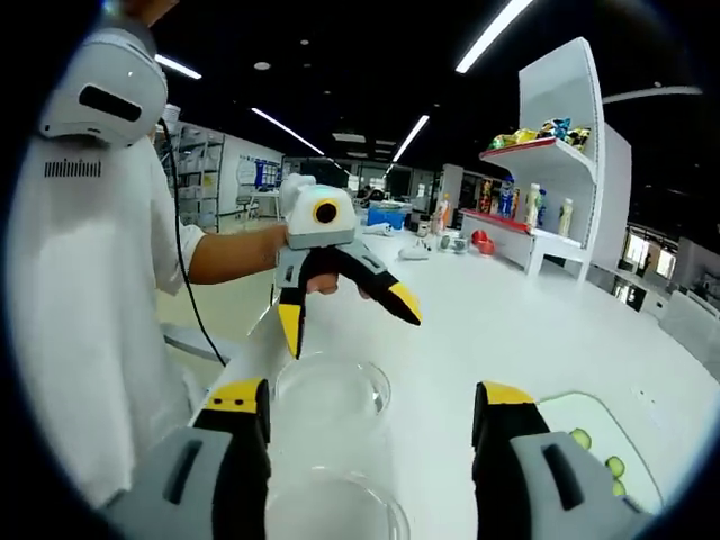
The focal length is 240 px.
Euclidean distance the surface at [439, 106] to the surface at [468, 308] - 172.8 inches
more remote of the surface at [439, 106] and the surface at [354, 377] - the surface at [439, 106]
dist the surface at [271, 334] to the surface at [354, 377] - 5.0 inches
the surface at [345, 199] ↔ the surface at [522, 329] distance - 14.5 inches
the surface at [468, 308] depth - 16.7 inches
